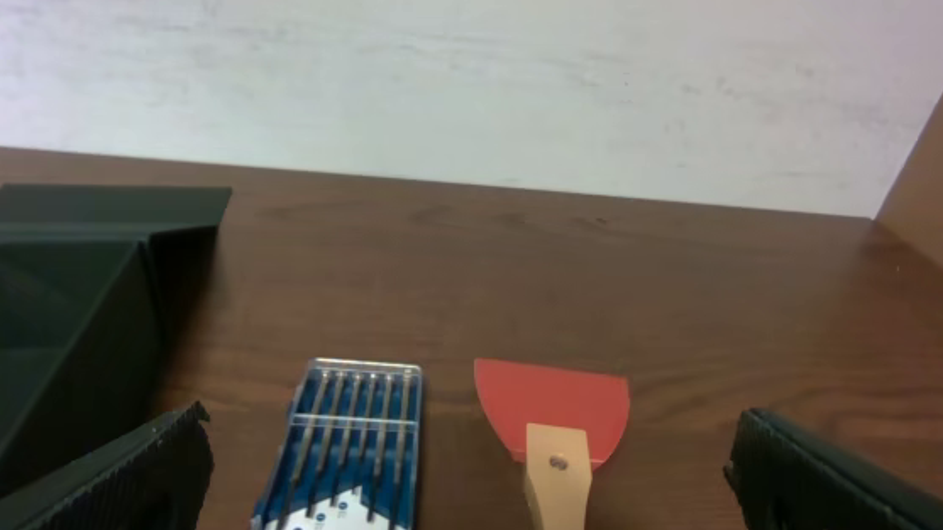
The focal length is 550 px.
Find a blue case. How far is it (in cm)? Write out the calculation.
Location: (344, 458)
Opposite edges: (278, 458), (417, 468)
Span in the image = sqrt((417 - 278)^2 + (468 - 458)^2) = 139 px
Physical span: about 7.2 cm
Distance from the camera = focal length * physical span / span in the image = 550 * 7.2 / 139 = 28.5 cm
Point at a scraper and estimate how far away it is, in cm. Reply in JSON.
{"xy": [554, 434], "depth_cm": 30.0}
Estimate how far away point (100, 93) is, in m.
0.553
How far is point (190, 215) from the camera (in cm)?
49.2
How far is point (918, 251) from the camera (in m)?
0.596
